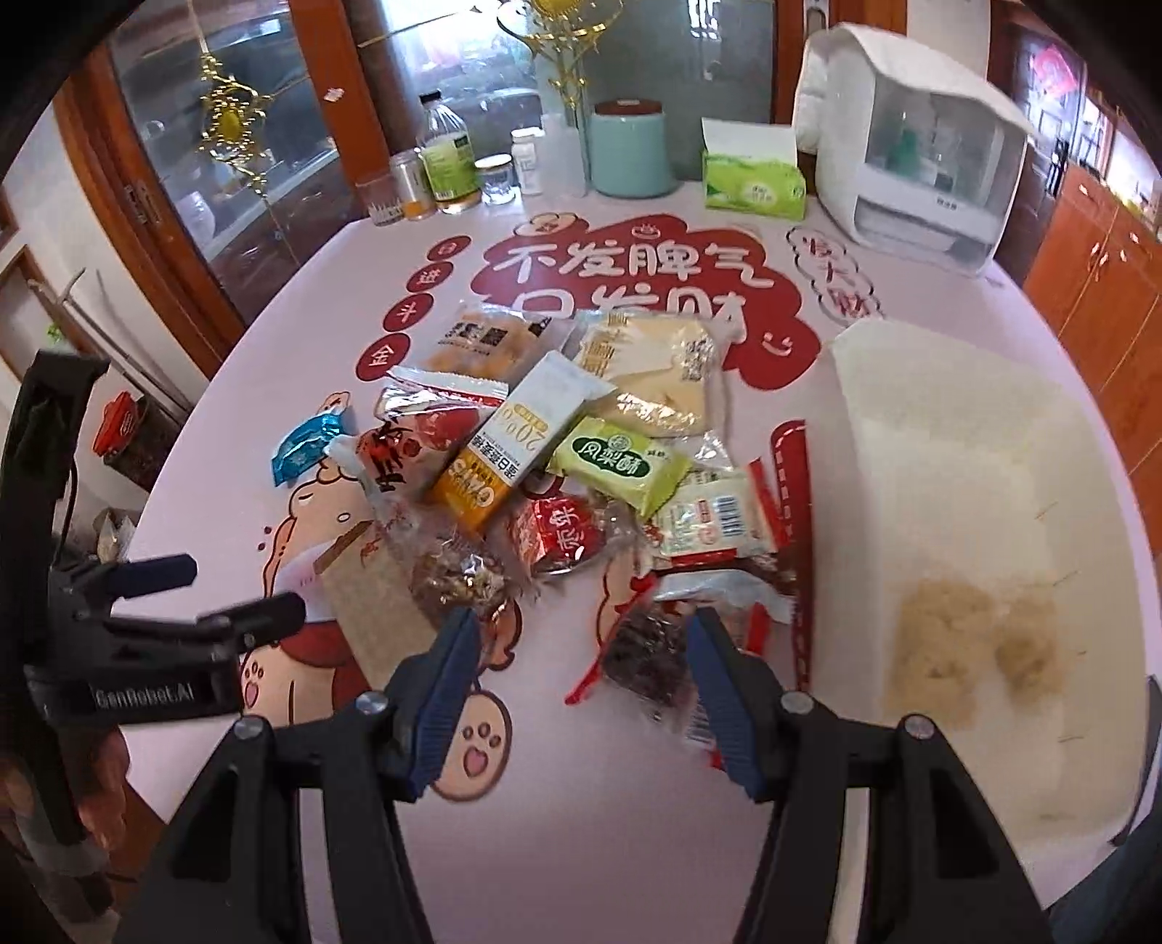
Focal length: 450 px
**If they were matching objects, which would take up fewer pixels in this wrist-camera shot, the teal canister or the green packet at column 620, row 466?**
the teal canister

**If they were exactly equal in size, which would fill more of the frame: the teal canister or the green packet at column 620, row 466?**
the green packet

